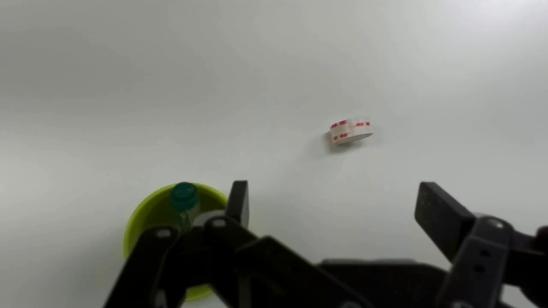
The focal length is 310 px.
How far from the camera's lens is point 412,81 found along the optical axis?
391 mm

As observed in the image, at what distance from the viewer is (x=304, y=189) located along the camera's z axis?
34.7 cm

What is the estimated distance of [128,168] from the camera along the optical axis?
1.046 feet

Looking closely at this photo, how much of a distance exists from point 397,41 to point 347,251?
0.871ft

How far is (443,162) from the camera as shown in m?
0.38

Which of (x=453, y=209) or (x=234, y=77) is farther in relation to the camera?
(x=234, y=77)

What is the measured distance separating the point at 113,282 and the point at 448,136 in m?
0.41

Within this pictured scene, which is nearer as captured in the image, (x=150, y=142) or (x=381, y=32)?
(x=150, y=142)

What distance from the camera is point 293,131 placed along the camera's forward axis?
35.5 centimetres

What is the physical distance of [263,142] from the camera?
0.35m

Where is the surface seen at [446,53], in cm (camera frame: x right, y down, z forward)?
(22.1, -13.2, 40.6)

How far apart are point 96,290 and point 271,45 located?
1.026 feet

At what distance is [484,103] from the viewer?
1.325 ft

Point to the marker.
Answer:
[184, 196]

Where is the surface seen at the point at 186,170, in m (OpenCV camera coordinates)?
(-0.093, 0.016, 0.328)

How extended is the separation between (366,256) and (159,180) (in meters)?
0.24

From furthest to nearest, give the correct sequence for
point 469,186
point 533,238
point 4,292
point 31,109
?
point 469,186
point 31,109
point 4,292
point 533,238

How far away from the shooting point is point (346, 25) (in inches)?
15.28
